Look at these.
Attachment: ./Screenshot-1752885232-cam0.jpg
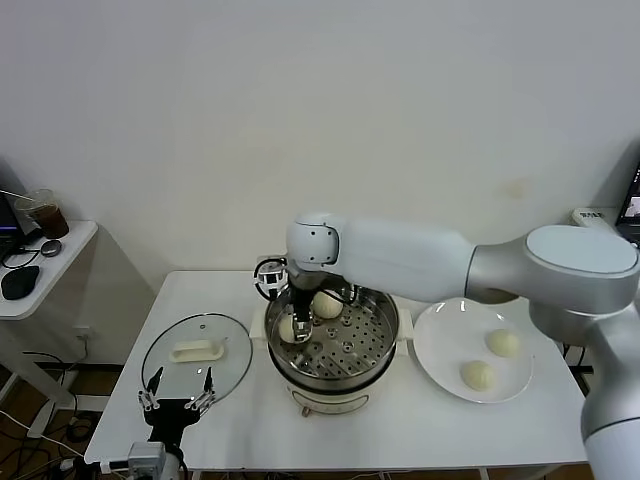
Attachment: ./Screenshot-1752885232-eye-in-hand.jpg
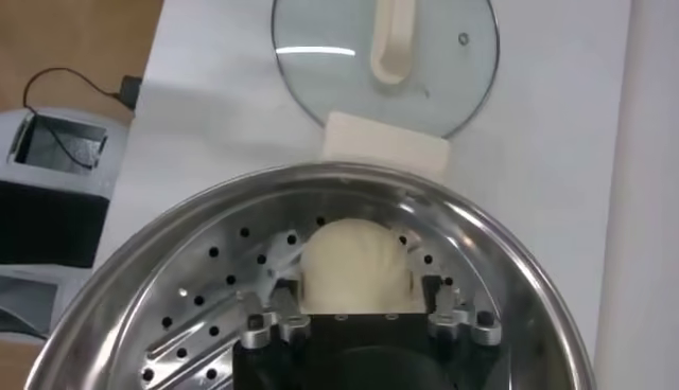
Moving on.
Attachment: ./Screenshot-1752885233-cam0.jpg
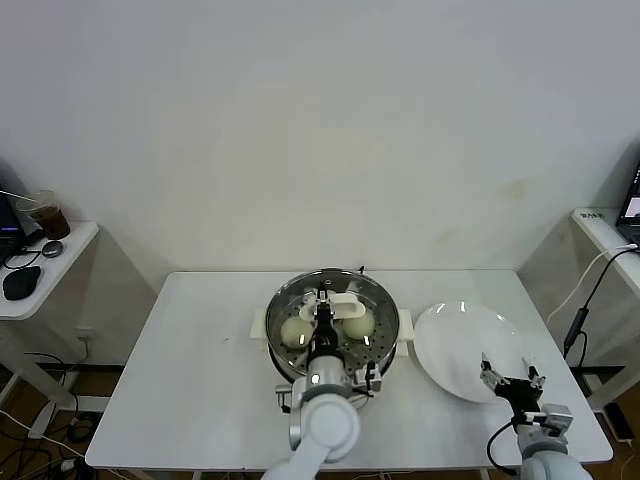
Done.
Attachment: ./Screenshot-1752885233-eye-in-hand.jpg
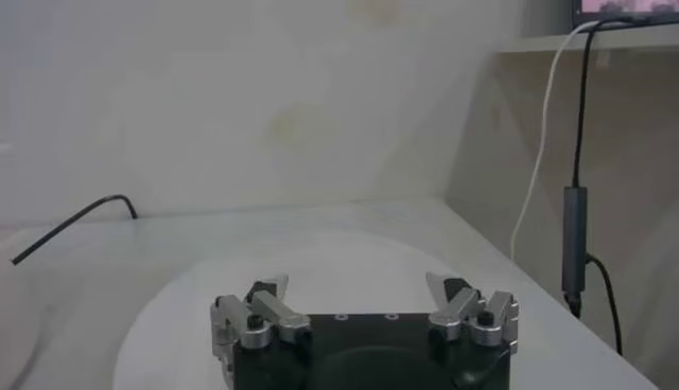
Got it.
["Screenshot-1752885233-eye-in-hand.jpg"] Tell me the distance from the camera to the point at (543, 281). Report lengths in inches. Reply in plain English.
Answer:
Seen from the camera, the point at (543, 281) lies at a depth of 30 inches.
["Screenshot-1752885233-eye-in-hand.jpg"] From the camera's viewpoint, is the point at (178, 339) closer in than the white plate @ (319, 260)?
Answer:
yes
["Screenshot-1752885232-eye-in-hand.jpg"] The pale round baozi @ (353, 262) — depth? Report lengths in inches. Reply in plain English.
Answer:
The camera sees the pale round baozi @ (353, 262) at a depth of 9 inches.
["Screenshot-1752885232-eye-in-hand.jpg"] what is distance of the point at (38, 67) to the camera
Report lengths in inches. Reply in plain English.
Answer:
The point at (38, 67) lies at roughly 42 inches from the camera.
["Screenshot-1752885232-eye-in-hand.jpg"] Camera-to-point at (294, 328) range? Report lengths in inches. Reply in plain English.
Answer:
Seen from the camera, the point at (294, 328) lies at a depth of 6 inches.
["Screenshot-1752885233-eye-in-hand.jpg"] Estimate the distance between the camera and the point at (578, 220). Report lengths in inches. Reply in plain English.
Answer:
The point at (578, 220) lies at roughly 16 inches from the camera.
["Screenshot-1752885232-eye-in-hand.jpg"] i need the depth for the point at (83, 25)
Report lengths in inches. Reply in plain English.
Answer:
The range from the camera to the point at (83, 25) is 43 inches.
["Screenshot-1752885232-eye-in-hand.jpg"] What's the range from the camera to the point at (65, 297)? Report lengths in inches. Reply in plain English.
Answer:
From the lens, the point at (65, 297) is about 32 inches away.
